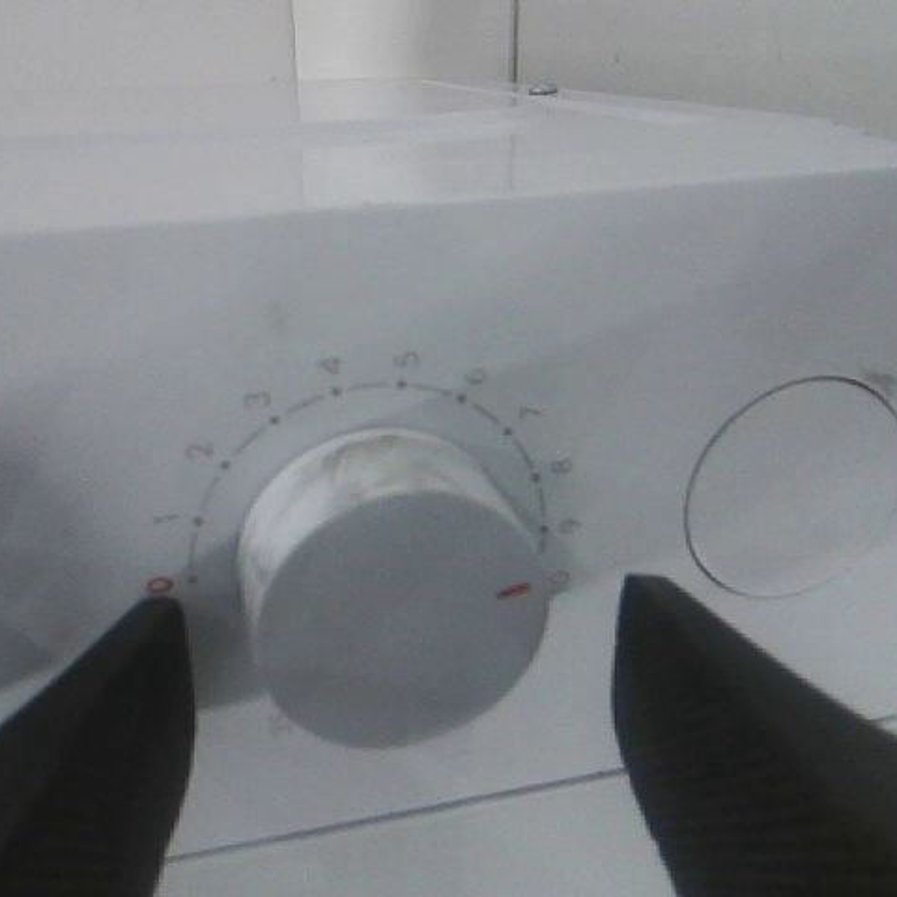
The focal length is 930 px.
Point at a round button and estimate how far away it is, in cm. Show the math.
Position in the image: (798, 486)
Opposite edges: (696, 561), (894, 408)
Size in the image = sqrt((894 - 696)^2 + (561 - 408)^2) = 250 px
Actual size ≈ 3.5 cm
Distance = focal length * actual size / size in the image = 930 * 3.5 / 250 = 13.0 cm
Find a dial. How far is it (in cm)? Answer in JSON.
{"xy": [387, 597], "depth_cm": 11.0}
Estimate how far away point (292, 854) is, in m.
0.142
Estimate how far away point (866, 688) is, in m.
0.152
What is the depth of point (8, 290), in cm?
10.5
